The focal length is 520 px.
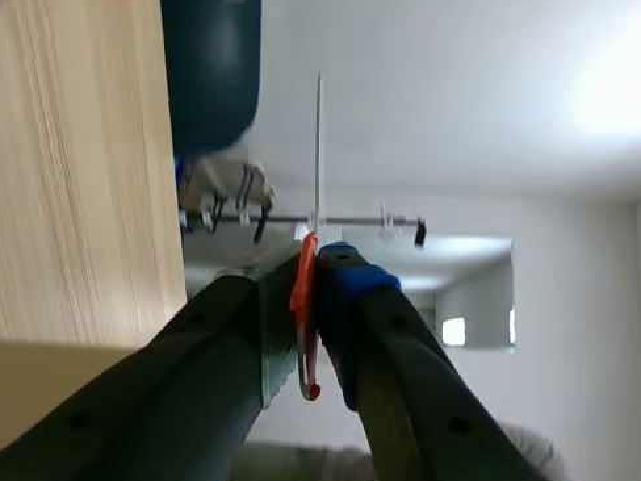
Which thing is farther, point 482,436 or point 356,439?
point 356,439

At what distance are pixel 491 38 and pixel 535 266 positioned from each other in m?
1.400

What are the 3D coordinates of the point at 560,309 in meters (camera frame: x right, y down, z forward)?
(1.155, 0.333, 2.385)

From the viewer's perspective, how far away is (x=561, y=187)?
2317 mm

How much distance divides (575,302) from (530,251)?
32.8cm

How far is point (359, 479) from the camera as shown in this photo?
108.0cm

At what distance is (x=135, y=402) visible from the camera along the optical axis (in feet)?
0.222

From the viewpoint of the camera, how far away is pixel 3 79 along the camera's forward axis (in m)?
0.277

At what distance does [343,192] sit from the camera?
8.462 feet

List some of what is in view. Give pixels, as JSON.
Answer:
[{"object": "handle", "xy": [304, 329]}]

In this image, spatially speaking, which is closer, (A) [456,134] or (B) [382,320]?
(B) [382,320]

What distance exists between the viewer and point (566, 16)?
124.3cm

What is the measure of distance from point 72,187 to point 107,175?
0.157 feet

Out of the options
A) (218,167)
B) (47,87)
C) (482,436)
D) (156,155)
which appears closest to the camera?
(482,436)

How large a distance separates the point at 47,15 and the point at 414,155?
6.234ft

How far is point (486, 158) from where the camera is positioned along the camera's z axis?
208.0cm

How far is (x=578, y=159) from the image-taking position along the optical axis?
202.4 centimetres

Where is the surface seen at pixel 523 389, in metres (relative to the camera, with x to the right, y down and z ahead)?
(0.952, 0.701, 2.332)
